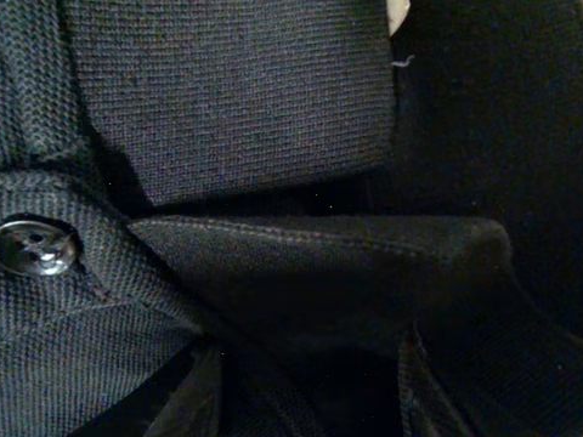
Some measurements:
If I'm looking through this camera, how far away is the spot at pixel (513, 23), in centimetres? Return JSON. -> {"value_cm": 9.8}
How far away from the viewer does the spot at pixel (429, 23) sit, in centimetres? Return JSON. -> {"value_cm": 9.8}
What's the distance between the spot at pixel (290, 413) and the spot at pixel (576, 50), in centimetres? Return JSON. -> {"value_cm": 11.8}
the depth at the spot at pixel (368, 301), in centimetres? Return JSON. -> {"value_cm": 8.9}
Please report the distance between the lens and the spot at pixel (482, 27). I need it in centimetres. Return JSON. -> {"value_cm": 9.9}
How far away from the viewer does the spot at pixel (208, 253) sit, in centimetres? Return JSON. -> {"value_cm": 8.0}
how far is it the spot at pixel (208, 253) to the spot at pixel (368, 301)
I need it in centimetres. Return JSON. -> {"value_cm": 3.7}
